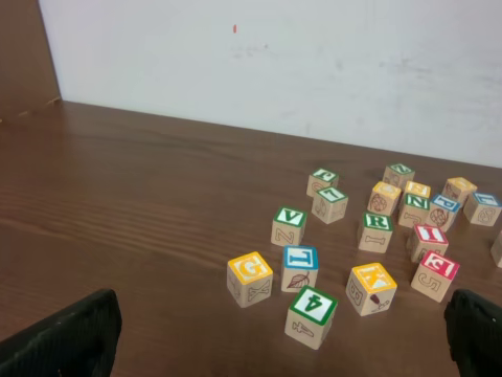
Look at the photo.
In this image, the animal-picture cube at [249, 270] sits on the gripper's left.
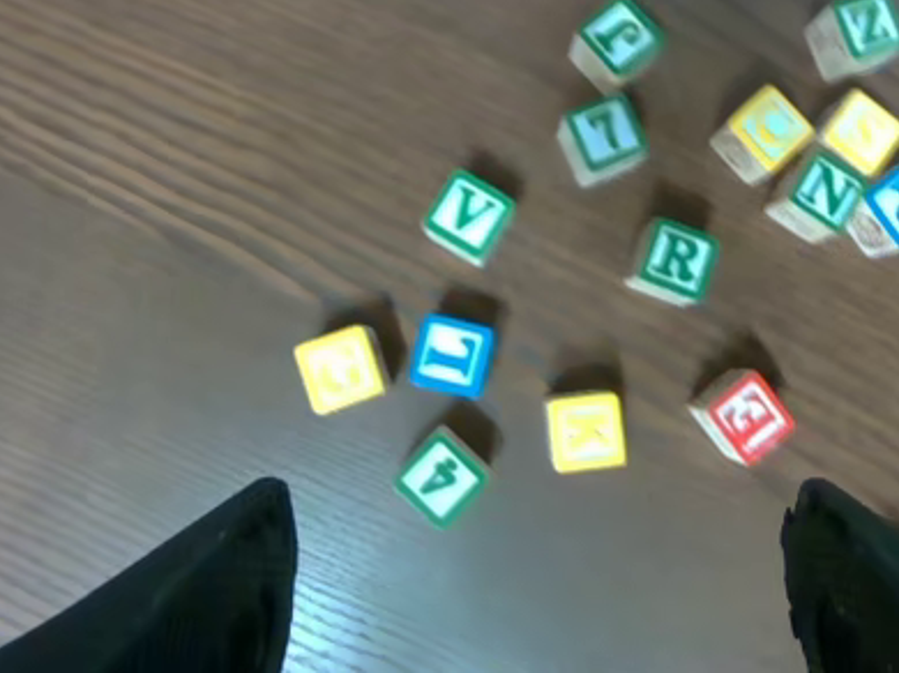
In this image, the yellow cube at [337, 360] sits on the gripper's left.
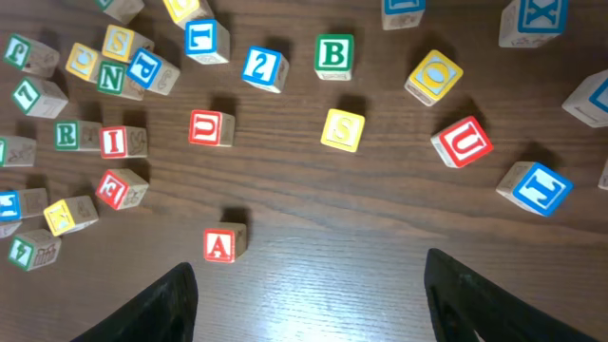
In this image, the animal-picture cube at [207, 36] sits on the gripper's left.
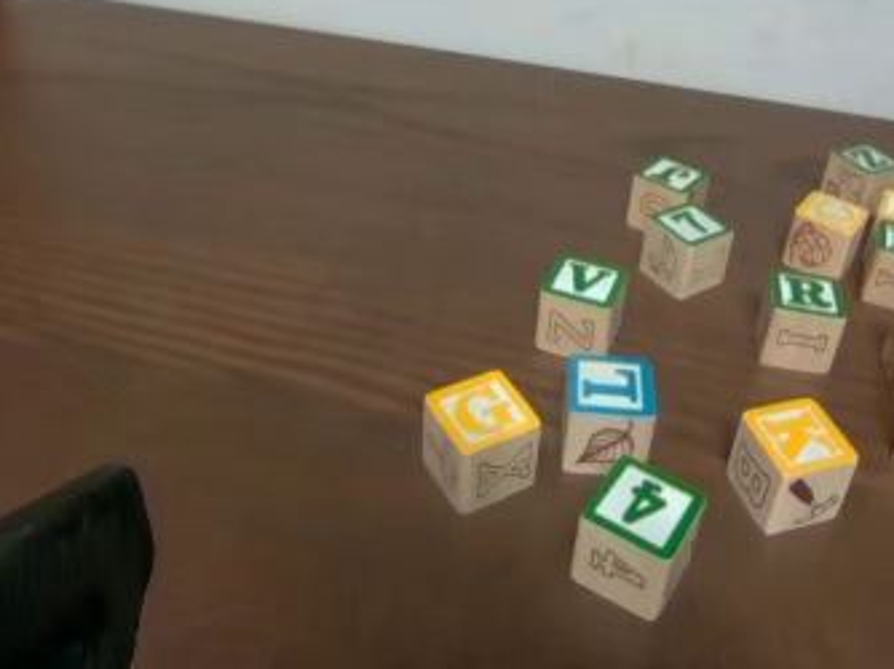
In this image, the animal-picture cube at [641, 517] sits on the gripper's right.
